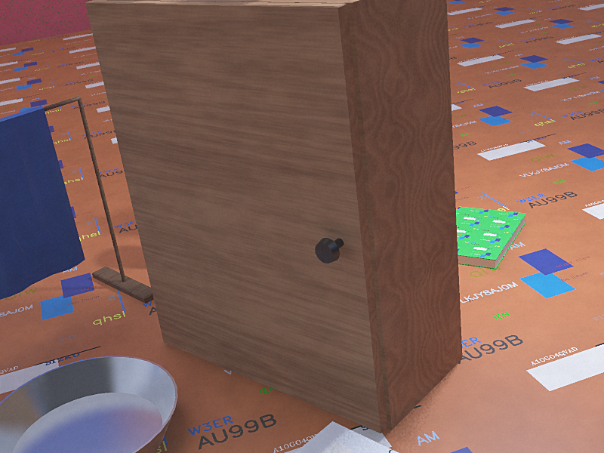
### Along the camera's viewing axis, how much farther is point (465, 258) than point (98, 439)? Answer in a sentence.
I'd say 29 cm.

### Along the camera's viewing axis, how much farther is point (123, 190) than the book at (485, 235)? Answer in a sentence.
I'd say 45 cm.

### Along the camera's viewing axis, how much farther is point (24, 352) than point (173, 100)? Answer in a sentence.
I'd say 27 cm.

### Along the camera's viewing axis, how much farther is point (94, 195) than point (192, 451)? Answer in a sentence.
I'd say 82 cm.

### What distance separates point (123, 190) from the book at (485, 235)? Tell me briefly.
Somewhere around 84 cm.

